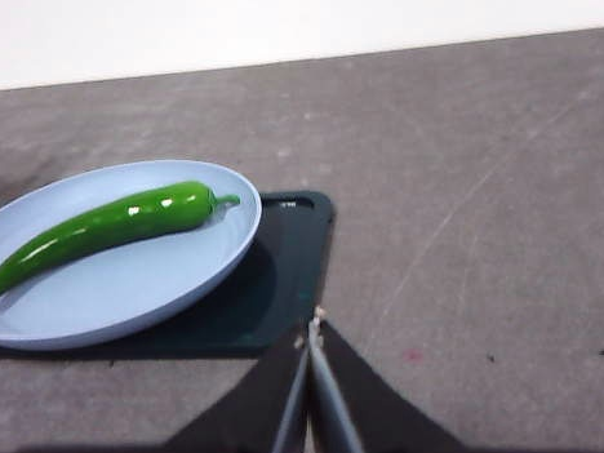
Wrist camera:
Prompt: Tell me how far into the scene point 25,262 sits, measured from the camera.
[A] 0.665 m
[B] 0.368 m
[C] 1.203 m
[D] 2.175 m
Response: [B] 0.368 m

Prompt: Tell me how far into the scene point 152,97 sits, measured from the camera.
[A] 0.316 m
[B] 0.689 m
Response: [B] 0.689 m

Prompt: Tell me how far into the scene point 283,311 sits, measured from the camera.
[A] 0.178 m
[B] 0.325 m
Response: [B] 0.325 m

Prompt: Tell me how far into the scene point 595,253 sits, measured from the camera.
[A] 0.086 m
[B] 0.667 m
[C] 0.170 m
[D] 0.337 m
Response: [D] 0.337 m

